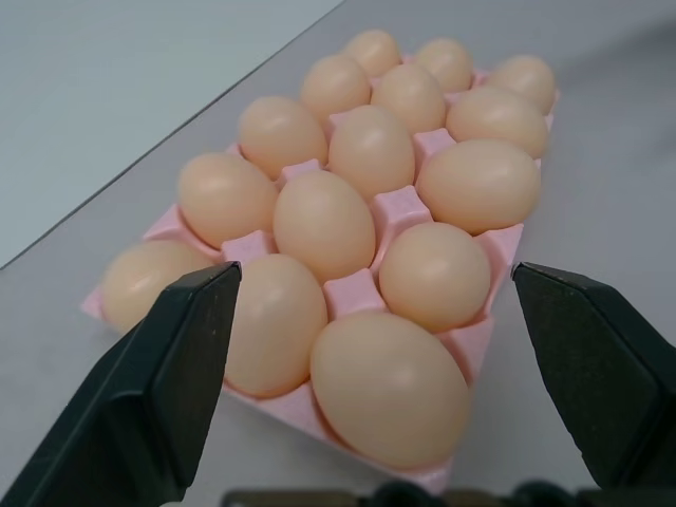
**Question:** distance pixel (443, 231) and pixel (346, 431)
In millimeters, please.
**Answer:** The estimated distance from pixel (346, 431) to pixel (443, 231) is 73 mm.

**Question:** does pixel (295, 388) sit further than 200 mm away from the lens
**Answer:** no

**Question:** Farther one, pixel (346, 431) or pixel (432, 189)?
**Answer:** Seen from the camera, of pixel (346, 431) and pixel (432, 189) the further one is pixel (432, 189).

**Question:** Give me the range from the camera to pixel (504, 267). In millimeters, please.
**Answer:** The depth at pixel (504, 267) is 151 mm.

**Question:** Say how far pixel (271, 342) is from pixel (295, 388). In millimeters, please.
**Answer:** Straight-line distance, pixel (271, 342) to pixel (295, 388): 17 mm.

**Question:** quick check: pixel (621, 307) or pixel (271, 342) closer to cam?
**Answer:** Between pixel (621, 307) and pixel (271, 342), the lens is nearest to pixel (621, 307).

